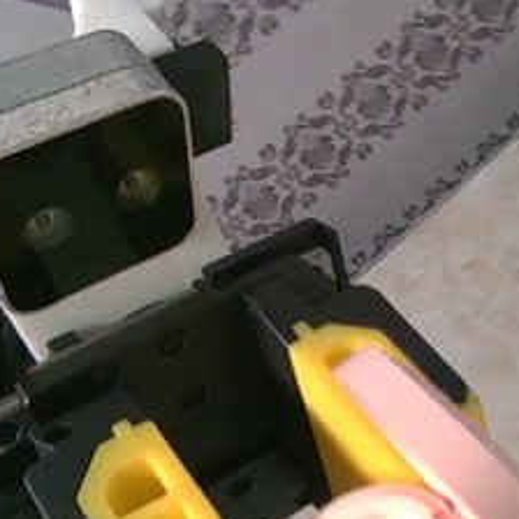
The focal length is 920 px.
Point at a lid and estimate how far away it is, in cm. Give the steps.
Location: (496, 499)
Opposite edges: (452, 501), (502, 452)
Span in the image = √((502 − 452)² + (501 − 452)²) = 70 px
True span ≈ 1.1 cm
Distance from the camera = focal length × true span / span in the image = 920 × 1.1 / 70 = 14.5 cm
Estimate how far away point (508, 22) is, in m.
0.745
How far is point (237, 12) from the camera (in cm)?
64.1
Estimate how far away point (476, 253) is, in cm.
66.2
